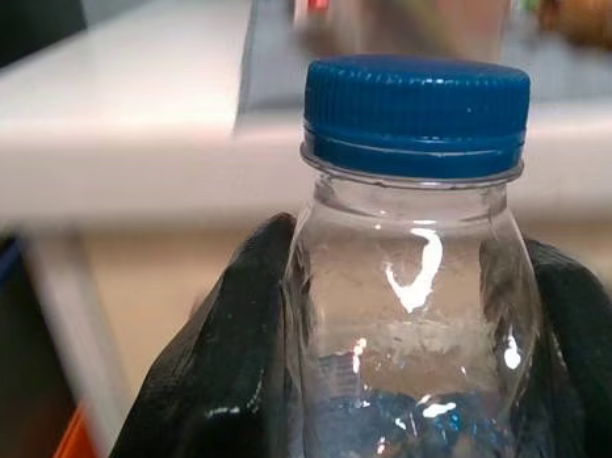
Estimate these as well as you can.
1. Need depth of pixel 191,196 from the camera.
Roughly 0.193 m.
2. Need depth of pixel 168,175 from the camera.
Roughly 0.189 m.
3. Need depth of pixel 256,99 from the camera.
Roughly 0.218 m.
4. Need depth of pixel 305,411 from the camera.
Roughly 0.081 m.
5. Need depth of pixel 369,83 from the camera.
Roughly 0.065 m.
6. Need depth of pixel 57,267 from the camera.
Roughly 0.214 m.
